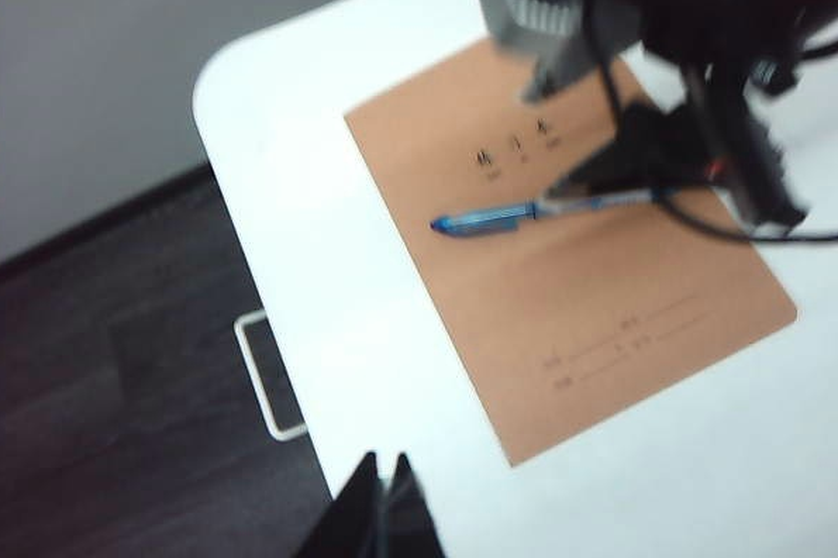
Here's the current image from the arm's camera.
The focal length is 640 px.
<question>Give me the side offset to the pen, measured from the fingertips. Answer in m.</question>
<answer>0.040 metres to the right</answer>
<question>Is the pen beyond where the jaws end up after a 0.15 metres advance along their pointing direction? True or false?</question>
<answer>True</answer>
